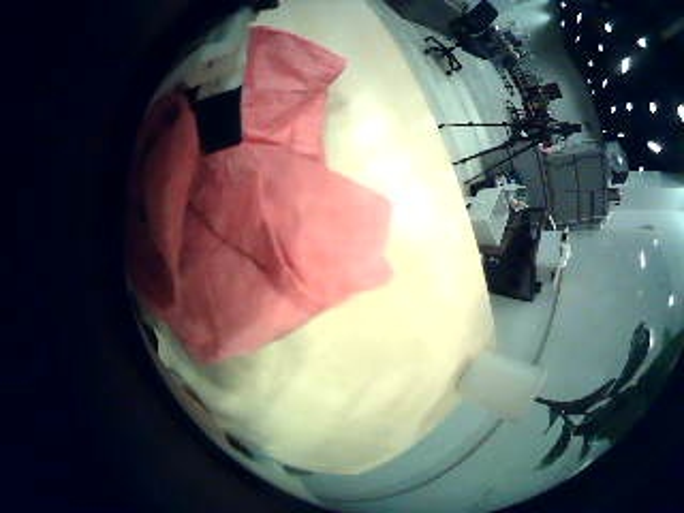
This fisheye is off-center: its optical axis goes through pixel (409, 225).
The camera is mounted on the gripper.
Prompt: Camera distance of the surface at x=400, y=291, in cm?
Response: 21.5 cm

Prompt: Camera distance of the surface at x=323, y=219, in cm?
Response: 13.5 cm

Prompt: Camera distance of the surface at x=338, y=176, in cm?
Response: 14.4 cm

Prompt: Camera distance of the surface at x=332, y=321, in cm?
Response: 15.7 cm

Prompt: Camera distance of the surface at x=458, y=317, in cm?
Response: 30.2 cm

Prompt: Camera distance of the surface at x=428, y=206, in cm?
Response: 24.8 cm

